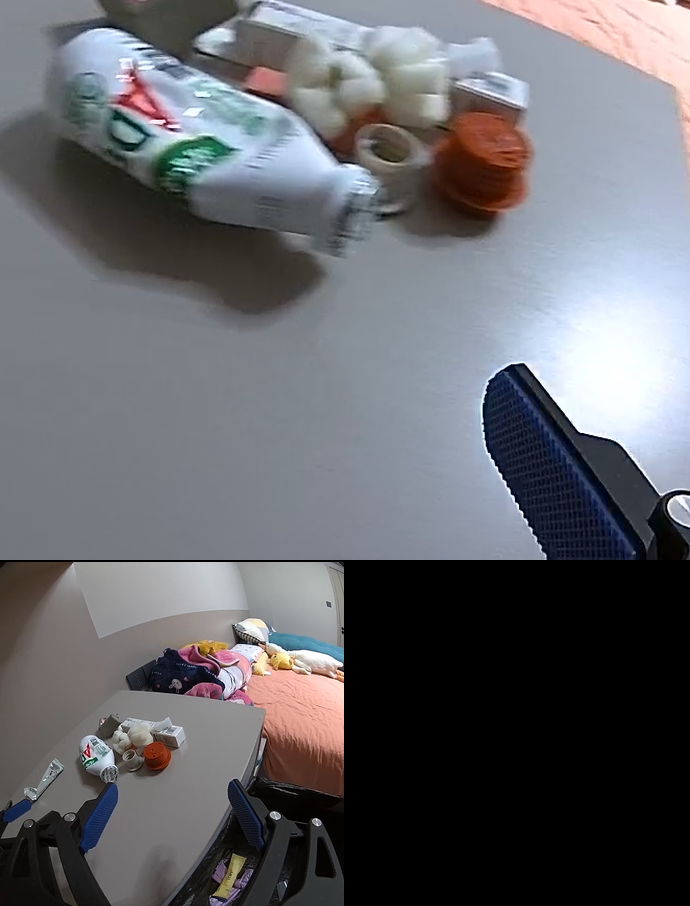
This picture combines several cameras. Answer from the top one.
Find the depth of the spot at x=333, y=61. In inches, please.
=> 9.9 inches
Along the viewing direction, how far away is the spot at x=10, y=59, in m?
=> 0.280 metres
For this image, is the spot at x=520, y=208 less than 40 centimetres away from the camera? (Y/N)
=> Y
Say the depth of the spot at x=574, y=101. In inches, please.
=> 14.1 inches
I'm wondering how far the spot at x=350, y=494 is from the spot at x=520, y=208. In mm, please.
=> 158 millimetres
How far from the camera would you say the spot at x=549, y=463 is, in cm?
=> 9.4 centimetres
